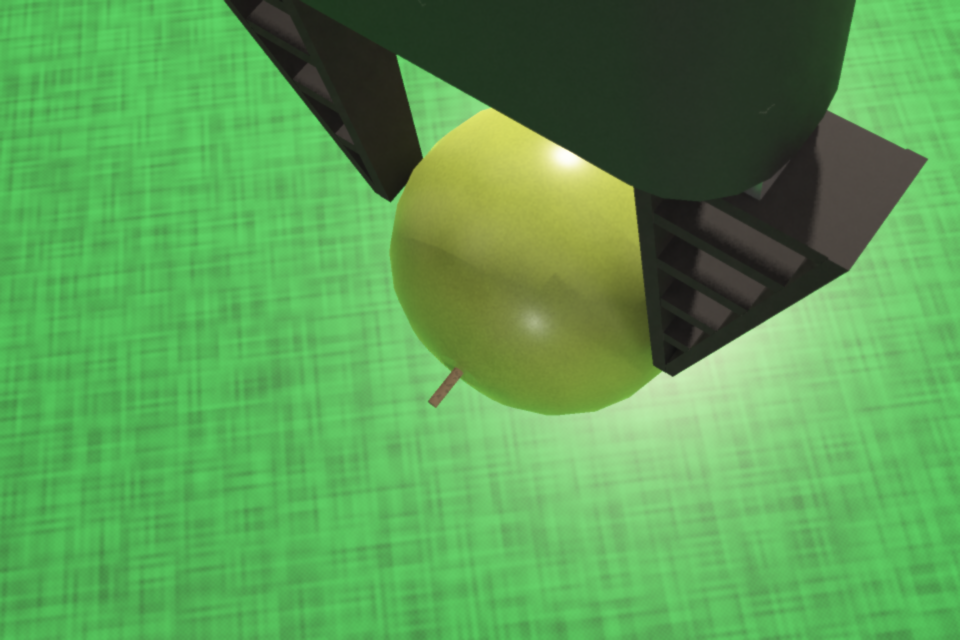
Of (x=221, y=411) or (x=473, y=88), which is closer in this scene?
(x=473, y=88)

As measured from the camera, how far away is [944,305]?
483 mm

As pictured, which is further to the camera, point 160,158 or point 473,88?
point 160,158

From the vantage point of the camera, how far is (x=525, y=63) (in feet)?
0.542

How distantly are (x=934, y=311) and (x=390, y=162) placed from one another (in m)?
0.280

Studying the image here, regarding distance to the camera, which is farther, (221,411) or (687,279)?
(221,411)

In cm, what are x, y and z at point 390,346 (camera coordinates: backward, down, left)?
(-48.0, 1.0, 3.5)

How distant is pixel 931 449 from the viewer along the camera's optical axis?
0.455 metres

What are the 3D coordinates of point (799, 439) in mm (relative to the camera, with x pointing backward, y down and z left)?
(-458, 44, -118)

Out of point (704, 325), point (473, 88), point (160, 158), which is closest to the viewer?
point (473, 88)

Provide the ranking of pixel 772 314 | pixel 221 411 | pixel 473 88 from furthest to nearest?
pixel 221 411, pixel 772 314, pixel 473 88

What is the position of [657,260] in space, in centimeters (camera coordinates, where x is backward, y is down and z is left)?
(-21.8, -1.0, -3.1)

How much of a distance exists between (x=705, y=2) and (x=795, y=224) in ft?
0.174

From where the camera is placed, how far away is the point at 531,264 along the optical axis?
10.12 inches

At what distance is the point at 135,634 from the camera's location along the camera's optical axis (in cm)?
43.0

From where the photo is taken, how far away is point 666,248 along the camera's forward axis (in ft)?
0.715

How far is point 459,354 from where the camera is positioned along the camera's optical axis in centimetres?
27.6

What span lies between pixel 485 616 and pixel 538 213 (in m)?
0.214

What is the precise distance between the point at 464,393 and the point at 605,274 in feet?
0.715

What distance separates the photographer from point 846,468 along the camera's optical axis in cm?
45.3

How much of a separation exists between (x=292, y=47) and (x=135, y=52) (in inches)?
13.03

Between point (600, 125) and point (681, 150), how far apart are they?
1.2 cm

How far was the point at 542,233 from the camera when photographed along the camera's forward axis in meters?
0.257
